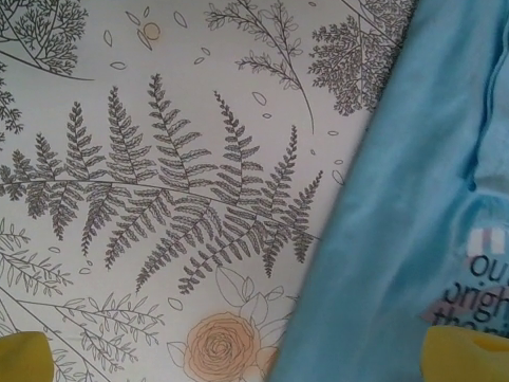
<question>need to line the fingers up with the blue cloth located at column 444, row 230, which way, left or right? Use a full sentence.</question>
<answer>To line up with the blue cloth located at column 444, row 230, the gripper must shift right.</answer>
<question>What is the projected distance from the fingertips to the blue cloth located at column 444, row 230 along the approach direction (centimetres)? Use a full sentence.</question>
<answer>The forward distance from the fingertips along the approach axis to the blue cloth located at column 444, row 230 is 13.7 cm.</answer>
